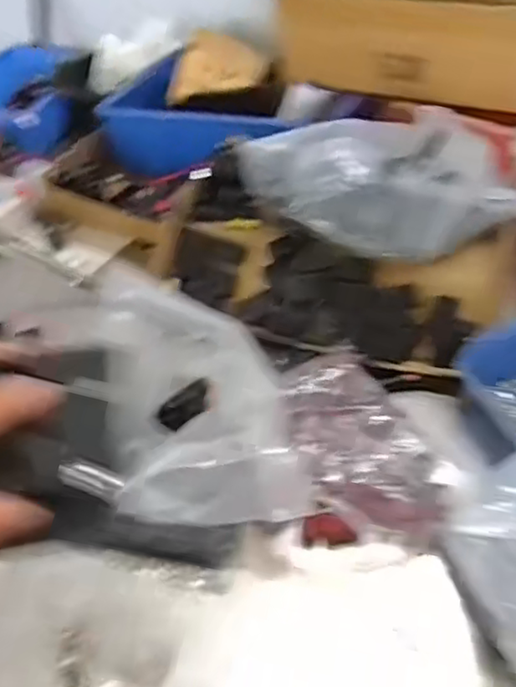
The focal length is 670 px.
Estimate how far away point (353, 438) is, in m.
0.496
